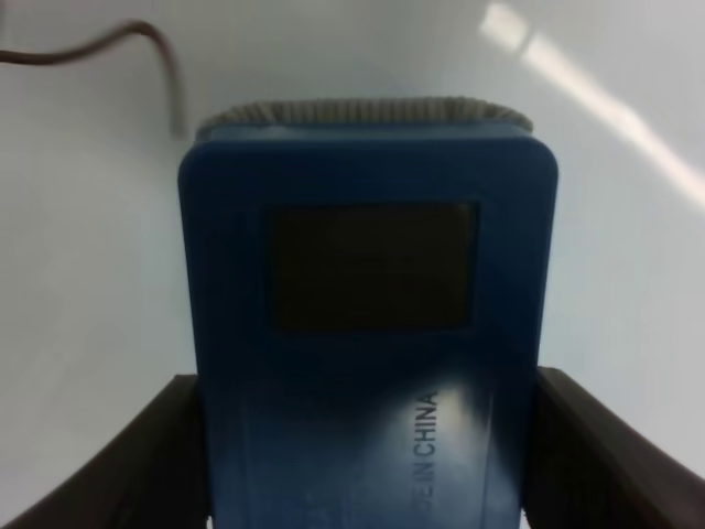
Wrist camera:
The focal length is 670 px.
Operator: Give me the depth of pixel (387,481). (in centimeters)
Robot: 10.5 centimeters.
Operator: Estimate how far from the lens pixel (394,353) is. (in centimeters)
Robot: 9.8 centimeters.
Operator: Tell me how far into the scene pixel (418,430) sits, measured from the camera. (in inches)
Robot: 4.0 inches.
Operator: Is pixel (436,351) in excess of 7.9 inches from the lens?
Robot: No.
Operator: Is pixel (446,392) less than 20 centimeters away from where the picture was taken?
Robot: Yes.
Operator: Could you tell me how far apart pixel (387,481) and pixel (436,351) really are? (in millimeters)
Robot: 23 millimeters.
